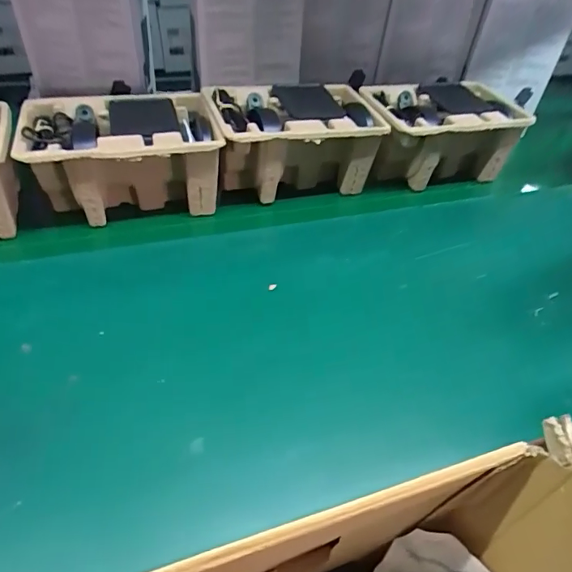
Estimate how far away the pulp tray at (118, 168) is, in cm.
58.6
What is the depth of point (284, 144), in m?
0.59
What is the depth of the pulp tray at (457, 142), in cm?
70.4
